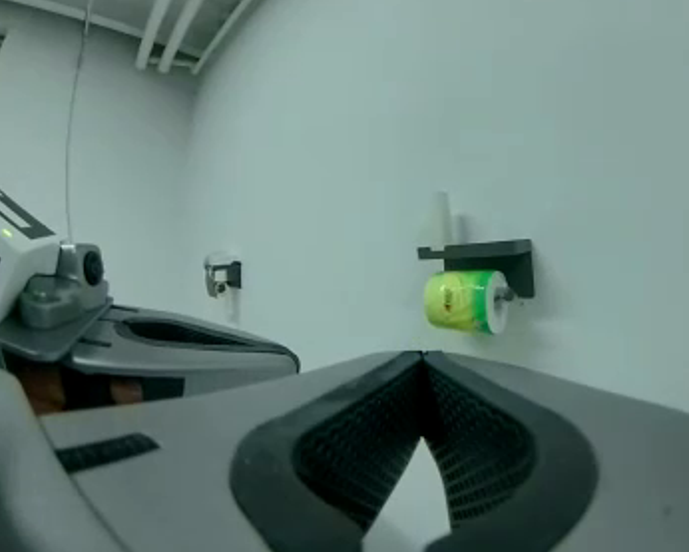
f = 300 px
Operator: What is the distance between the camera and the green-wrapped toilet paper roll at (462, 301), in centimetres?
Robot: Looks like 41 centimetres.
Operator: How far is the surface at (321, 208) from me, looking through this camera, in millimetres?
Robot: I'd estimate 836 millimetres.
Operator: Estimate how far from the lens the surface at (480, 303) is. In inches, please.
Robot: About 15 inches.
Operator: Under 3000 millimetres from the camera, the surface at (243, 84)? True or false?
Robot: true
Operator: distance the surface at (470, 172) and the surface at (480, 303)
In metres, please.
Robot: ~0.25 metres
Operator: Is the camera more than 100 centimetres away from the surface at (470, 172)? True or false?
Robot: false
